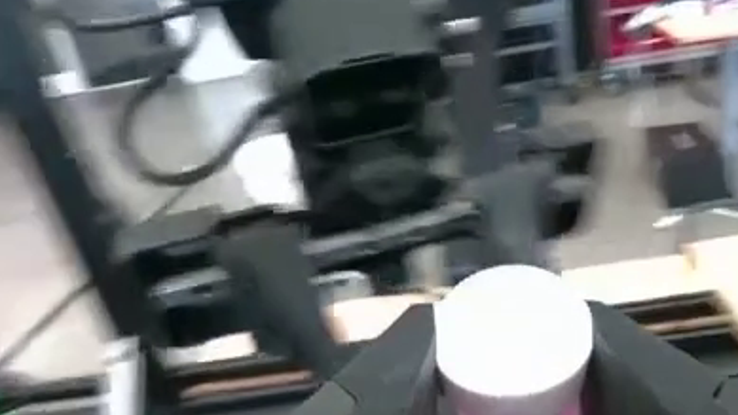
Query: Find which of the spot at pixel <351, 139> and the spot at pixel <634, 61> lies farther from the camera.
Result: spot at pixel <634, 61>
Query: Find which of the spot at pixel <272, 313> and the spot at pixel <65, 116> lies farther from the camera.
Result: spot at pixel <65, 116>
Query: Find which of the spot at pixel <230, 266> and the spot at pixel <657, 91> lies farther from the camera.
Result: spot at pixel <657, 91>
Query: Give me the range from the camera to the spot at pixel <36, 235>. Answer in meters.
Result: 3.80
Query: How far is the spot at pixel <65, 116> to the spot at pixel <36, 235>? Answer in meters.
Result: 3.65
